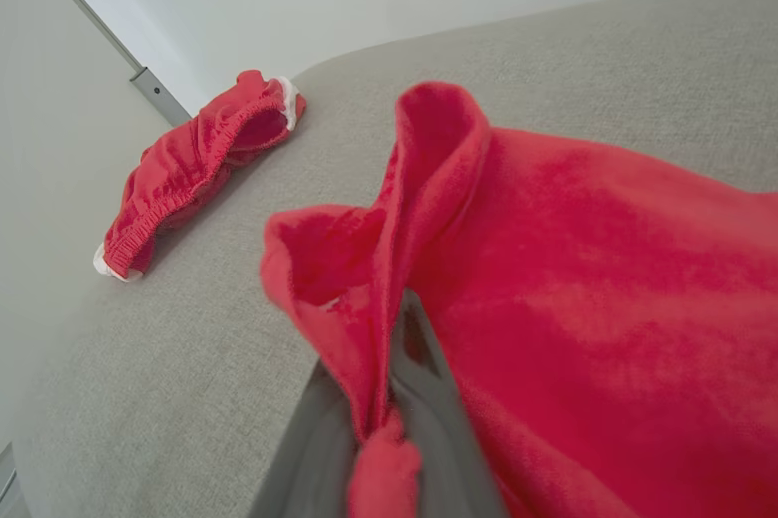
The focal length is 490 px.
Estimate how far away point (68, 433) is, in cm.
31.7
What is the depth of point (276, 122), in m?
0.383
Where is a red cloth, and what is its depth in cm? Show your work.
Position in the image: (244, 120)
Edges: (97, 255), (284, 79)
Span in the image = √((284 - 97)² + (255 - 79)²) = 257 px
Real span ≈ 20.5 cm
Depth = focal length · real span / span in the image = 490 · 20.5 / 257 = 39.1 cm
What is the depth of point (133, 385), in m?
0.300
